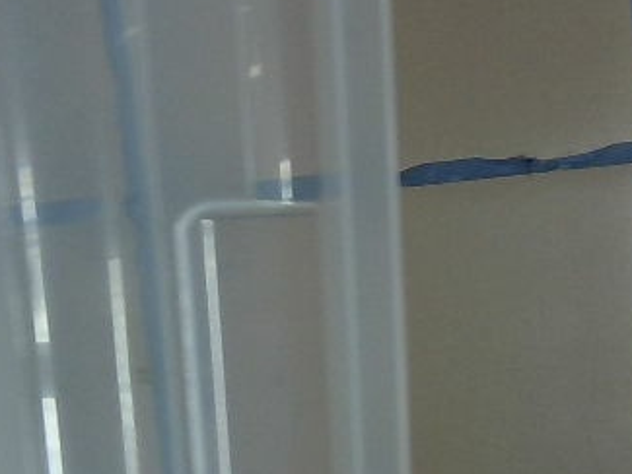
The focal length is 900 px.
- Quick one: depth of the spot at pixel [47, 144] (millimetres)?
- 399 millimetres.
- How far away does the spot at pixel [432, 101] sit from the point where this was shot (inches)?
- 16.5 inches.
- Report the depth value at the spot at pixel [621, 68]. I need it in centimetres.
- 42.8 centimetres.
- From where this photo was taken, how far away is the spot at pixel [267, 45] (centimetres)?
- 40.8 centimetres.
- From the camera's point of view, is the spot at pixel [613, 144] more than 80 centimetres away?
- No.
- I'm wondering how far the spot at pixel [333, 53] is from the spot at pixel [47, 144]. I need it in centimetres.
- 13.3 centimetres.
